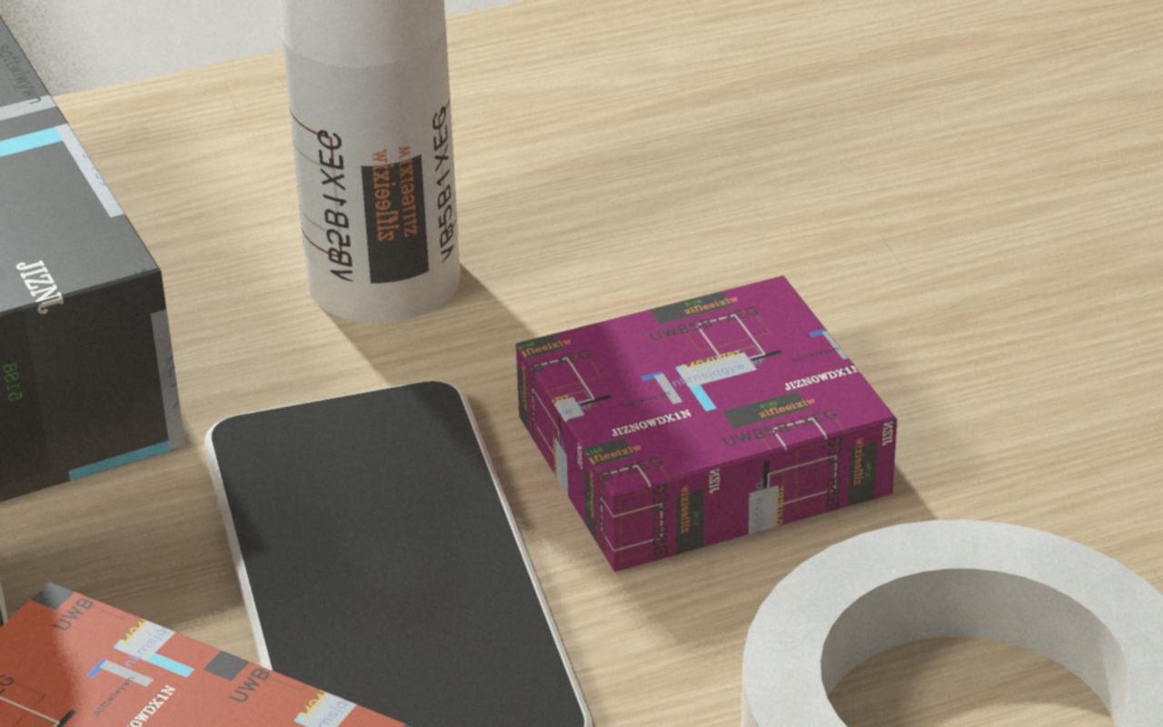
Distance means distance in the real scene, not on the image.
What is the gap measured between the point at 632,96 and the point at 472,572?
25.5 cm

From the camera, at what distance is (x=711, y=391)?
2.541ft

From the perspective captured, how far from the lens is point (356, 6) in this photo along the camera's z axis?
0.785 m

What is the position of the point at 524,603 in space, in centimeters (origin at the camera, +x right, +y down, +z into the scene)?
(-1.5, 6.3, 73.6)

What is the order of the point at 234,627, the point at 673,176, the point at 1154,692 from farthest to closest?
the point at 673,176
the point at 234,627
the point at 1154,692

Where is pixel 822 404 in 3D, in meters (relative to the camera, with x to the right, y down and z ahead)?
(0.066, 0.011, 0.769)

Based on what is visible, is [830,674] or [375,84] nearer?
[830,674]

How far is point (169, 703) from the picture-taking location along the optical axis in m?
0.630

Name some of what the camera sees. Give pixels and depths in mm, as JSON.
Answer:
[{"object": "box", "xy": [704, 421], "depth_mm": 764}]

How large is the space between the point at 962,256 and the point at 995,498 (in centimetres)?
11.7

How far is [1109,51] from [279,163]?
0.289 metres

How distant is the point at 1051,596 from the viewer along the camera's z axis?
2.347 ft

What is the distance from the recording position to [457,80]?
3.154 feet

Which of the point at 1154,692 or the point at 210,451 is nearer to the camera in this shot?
the point at 1154,692

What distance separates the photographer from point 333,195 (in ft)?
2.707

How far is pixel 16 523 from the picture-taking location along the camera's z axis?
0.779 metres

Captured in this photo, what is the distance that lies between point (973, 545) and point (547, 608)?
0.113 m

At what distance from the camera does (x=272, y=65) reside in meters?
0.972
